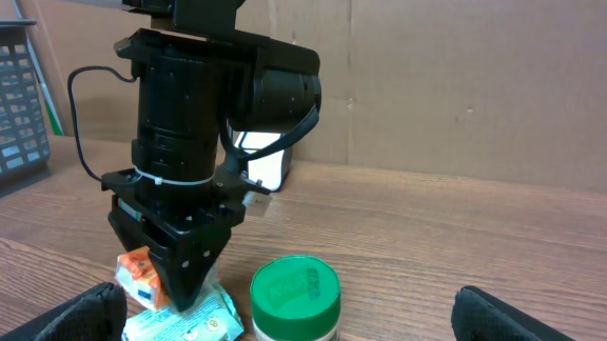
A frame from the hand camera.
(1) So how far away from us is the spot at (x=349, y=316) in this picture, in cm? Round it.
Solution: ~32 cm
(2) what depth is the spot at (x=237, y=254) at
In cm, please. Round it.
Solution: ~42 cm
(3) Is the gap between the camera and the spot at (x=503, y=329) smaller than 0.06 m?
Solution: no
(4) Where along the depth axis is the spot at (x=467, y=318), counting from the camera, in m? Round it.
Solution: ~0.09 m
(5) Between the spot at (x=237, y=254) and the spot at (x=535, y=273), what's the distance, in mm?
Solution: ~333 mm
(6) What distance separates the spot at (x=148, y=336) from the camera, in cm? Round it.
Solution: ~26 cm
